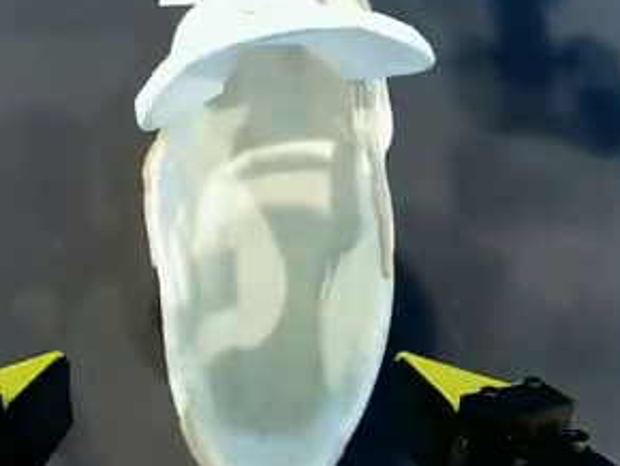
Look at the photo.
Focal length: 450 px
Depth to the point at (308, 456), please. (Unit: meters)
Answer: 0.144 meters, roughly.
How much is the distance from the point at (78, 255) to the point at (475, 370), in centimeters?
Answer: Estimated: 24.7 centimeters.
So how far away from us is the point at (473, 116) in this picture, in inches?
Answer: It's about 10.4 inches away.
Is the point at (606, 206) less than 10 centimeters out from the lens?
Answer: No
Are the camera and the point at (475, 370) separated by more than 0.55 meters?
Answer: No
